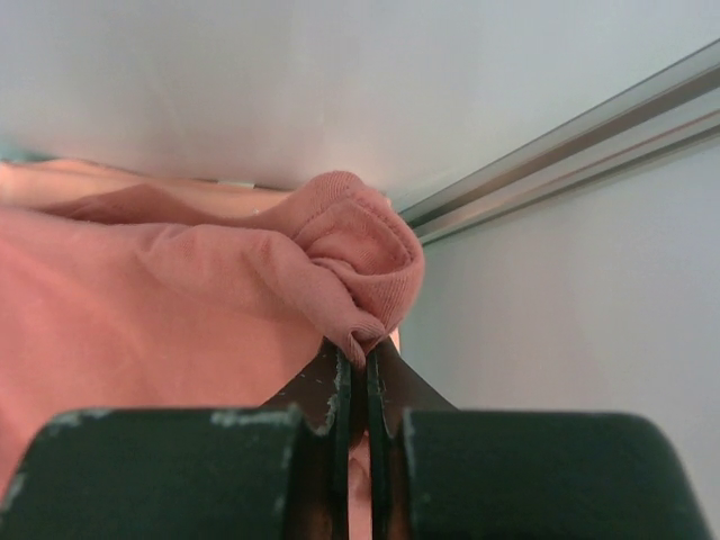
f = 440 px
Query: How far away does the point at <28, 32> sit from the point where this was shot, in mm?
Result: About 162 millimeters.
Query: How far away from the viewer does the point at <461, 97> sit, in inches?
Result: About 8.3 inches.
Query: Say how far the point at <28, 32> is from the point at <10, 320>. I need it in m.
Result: About 0.115 meters.
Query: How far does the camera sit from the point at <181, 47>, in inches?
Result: About 6.8 inches.
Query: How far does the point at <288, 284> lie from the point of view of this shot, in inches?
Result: About 5.4 inches.
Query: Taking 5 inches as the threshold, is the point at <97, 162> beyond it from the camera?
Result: Yep.
